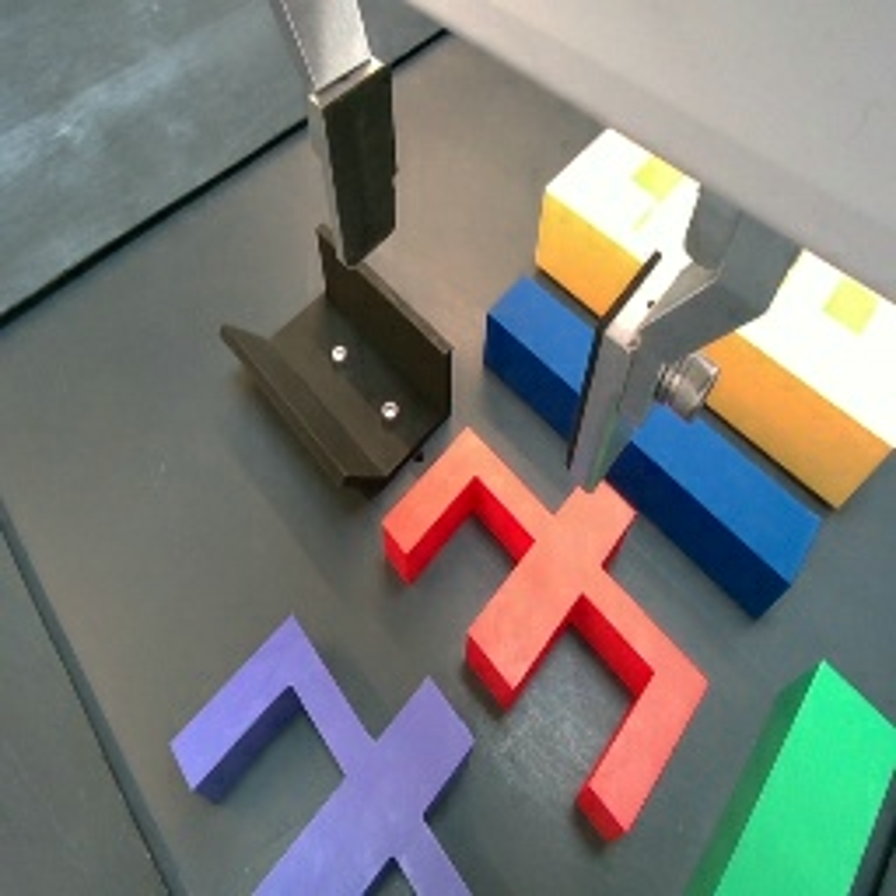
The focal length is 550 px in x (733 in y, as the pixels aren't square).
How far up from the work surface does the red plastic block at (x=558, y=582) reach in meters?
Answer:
Roughly 0.030 m.
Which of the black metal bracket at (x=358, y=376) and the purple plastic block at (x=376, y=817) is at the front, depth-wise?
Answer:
The purple plastic block.
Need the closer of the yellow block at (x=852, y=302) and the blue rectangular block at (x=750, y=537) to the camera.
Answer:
The blue rectangular block.
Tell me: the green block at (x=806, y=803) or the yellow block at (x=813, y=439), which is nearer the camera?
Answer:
The green block.
